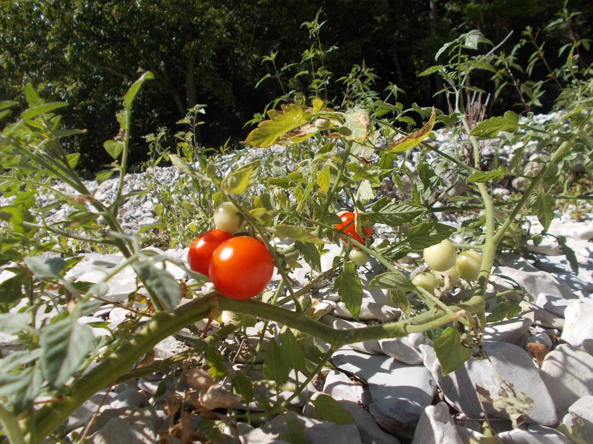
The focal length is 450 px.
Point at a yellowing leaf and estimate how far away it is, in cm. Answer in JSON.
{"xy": [277, 125], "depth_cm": 20.5}
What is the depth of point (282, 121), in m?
0.204
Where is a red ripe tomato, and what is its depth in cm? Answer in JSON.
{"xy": [241, 268], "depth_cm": 20.3}
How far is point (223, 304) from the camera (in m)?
0.217
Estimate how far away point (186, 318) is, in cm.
20.6
